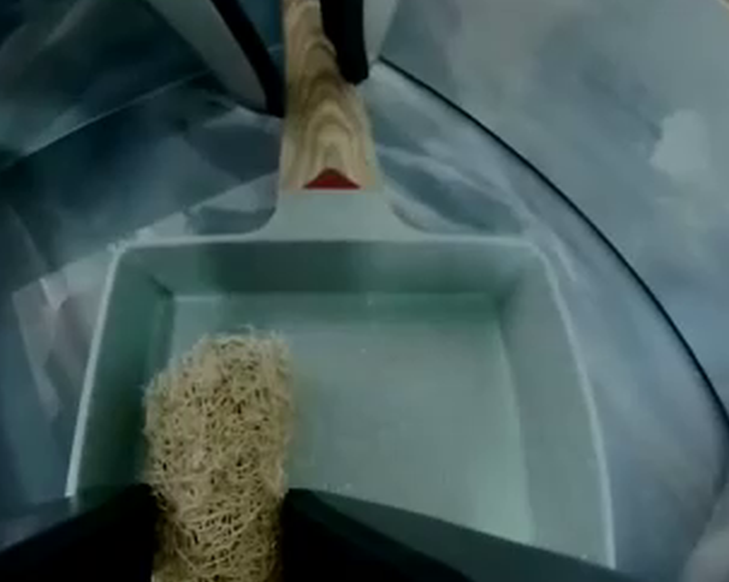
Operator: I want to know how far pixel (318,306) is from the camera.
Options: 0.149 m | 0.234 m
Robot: 0.149 m
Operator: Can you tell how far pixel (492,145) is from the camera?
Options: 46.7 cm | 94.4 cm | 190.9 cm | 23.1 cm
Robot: 23.1 cm
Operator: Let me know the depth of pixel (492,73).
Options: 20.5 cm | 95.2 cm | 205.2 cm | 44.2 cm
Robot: 20.5 cm
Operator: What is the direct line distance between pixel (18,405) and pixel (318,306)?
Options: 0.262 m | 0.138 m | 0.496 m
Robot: 0.138 m
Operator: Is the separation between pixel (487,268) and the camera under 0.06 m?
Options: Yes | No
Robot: No
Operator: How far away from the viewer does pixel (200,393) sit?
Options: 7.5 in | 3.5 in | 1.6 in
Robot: 3.5 in
